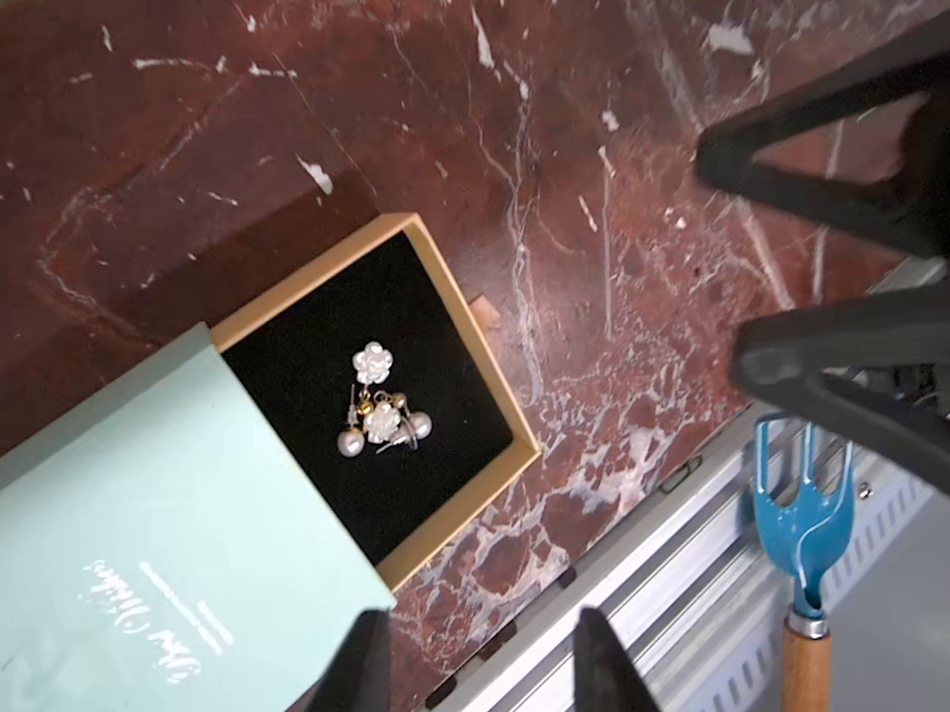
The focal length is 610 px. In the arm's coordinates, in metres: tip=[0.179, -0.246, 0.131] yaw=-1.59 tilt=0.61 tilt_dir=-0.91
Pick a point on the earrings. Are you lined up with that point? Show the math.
Earrings: pixel (382, 406)
Going straight down, the gripper lands at: (321, 447)
Gap right in the picture ~ 0.018 m
Gap up in the picture ~ 0.010 m
Picture right, in the arm's axes = (cos(yaw), sin(yaw)) = (cos(-1.59), sin(-1.59)) = (-0.019, -1.000)
Picture up, in the arm's axes = (-sin(yaw), cos(yaw)) = (1.000, -0.019)
Move = gap right * picture right + gap up * picture up = 0.018 * (-0.019, -1.000) + 0.010 * (1.000, -0.019) = (0.010, -0.018) m
Target = tip + move = (0.179, -0.246) + (0.010, -0.018) = (0.189, -0.264) m
Length of the move = sqrt(0.010**2 + (-0.018)**2) = 0.021 m
Lined up (within 0.02 m)? 0.021 >= 0.02, so no
